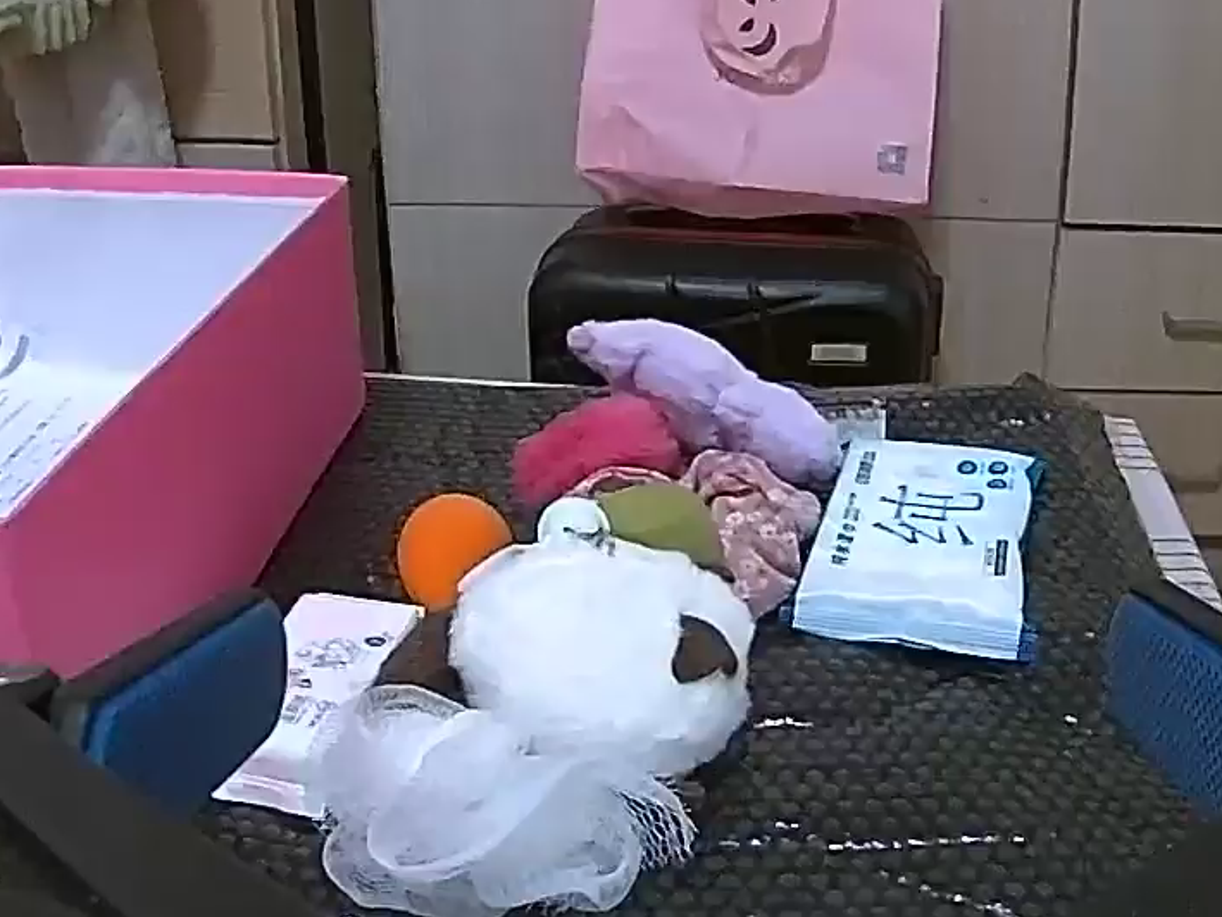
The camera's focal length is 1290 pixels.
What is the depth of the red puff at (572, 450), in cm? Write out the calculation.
Physical span ≈ 6.1 cm
Opposite edges: (512, 463), (673, 429)
Span in the image = √((673 - 512)² + (463 - 429)²) = 165 px
Distance from the camera = focal length · physical span / span in the image = 1290 · 6.1 / 165 = 47.7 cm
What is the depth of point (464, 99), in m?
1.27
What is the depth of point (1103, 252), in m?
1.27
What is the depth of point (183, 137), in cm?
143.9
